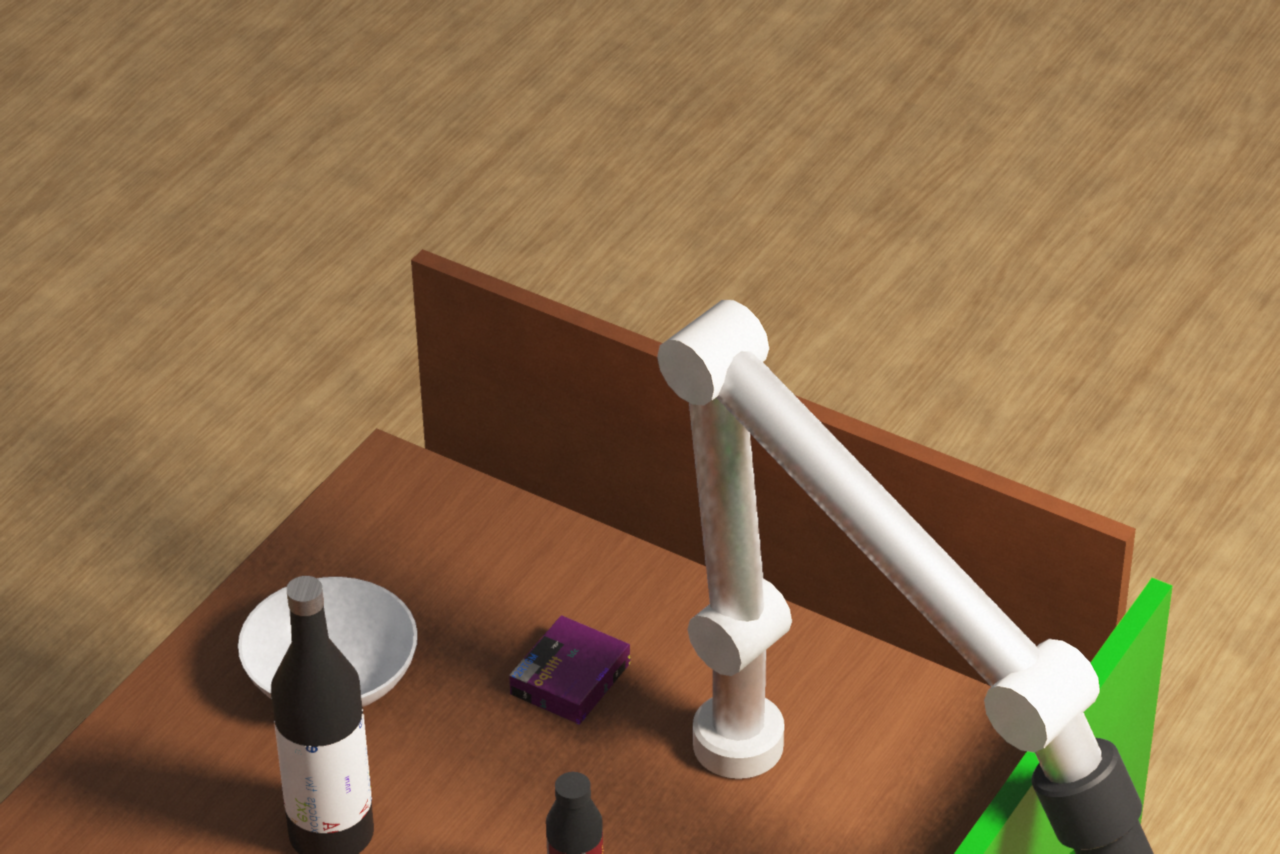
How much distance lies between the bottle at (320, 734) and the box at (570, 669), point to point?
A. 1.1 feet
B. 0.5 feet
A
How much distance lies between pixel (834, 225) and pixel (708, 363), point to point?
A. 6.3 feet
B. 1.3 feet
C. 2.9 feet
D. 0.6 feet
A
How much distance lies between pixel (718, 647) and pixel (684, 416), point to point?
A. 1.3 feet
B. 0.9 feet
A
How much distance lies between pixel (555, 672) and pixel (1152, 371), point to point?
A. 7.9 feet
B. 5.0 feet
C. 3.1 feet
B
